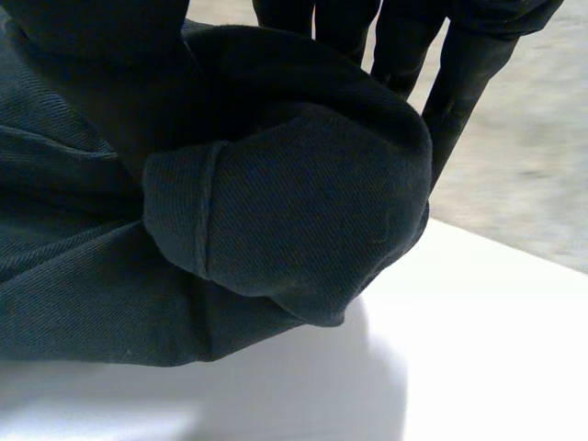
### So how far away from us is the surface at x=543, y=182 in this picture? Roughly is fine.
approximately 0.50 meters

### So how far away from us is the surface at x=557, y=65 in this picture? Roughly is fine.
approximately 0.46 meters

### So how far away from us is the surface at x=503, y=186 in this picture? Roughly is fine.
approximately 0.51 meters

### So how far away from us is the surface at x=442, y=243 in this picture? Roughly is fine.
approximately 0.42 meters

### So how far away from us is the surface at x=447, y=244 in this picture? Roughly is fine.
approximately 0.42 meters

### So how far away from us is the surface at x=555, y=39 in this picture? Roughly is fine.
approximately 0.46 meters

